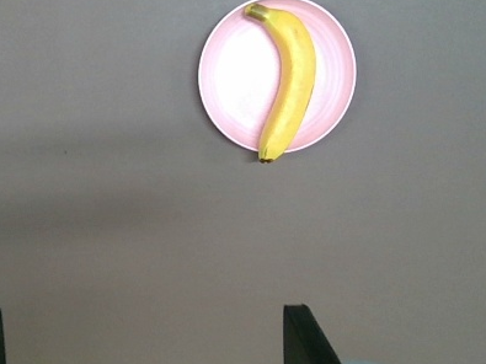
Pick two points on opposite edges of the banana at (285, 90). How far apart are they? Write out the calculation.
True size ~ 16.0 cm
Opposite edges: (277, 9), (290, 141)
Apparent size = sqrt((290 - 277)**2 + (141 - 9)**2) = 133 px
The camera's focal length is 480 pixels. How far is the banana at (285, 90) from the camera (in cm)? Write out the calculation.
Distance from the camera = focal length * true size / apparent size = 480 * 16.0 / 133 = 57.7 cm
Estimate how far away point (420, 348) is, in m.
0.68
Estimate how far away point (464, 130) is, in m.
0.62
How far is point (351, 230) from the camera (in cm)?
65.1
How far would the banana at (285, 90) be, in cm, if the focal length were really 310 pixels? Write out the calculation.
Distance from the camera = focal length * true size / apparent size = 310 * 16.0 / 133 = 37.3 cm
